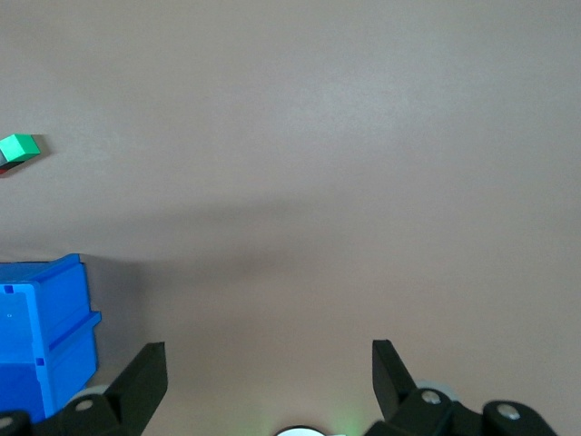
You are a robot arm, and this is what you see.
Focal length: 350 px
Q1. Tell me how far into the scene pixel <116, 68> sits, measured from the camera.
a. 57 centimeters b. 119 centimeters c. 13 centimeters d. 27 centimeters
A1. a

Q2. Tell me how far into the scene pixel <526, 103> sits, measured from the camera.
a. 16 centimeters b. 56 centimeters c. 29 centimeters
A2. b

Q3. Tell me how far into the scene pixel <152, 403> sits, measured from the camera.
a. 25 centimeters b. 13 centimeters
A3. b

